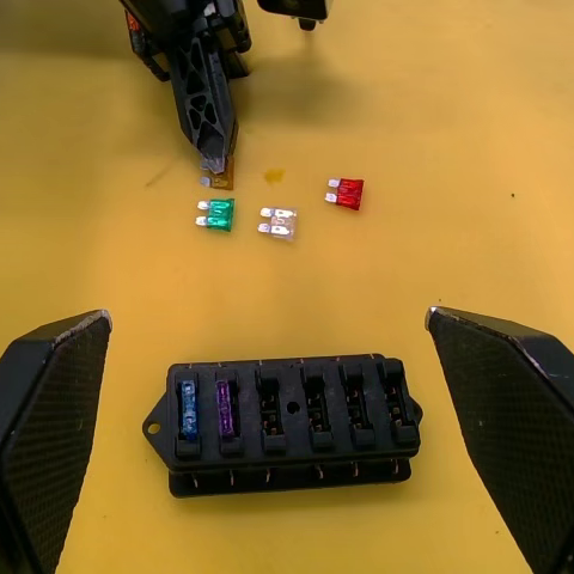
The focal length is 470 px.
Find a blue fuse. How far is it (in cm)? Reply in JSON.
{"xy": [189, 429], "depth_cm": 16.0}
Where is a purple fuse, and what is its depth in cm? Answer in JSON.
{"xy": [221, 385], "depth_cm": 16.9}
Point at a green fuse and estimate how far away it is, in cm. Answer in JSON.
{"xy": [219, 209], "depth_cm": 23.6}
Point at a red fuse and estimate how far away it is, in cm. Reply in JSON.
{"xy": [349, 188], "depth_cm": 24.8}
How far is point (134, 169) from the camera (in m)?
0.247
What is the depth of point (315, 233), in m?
0.237
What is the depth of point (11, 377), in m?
0.067
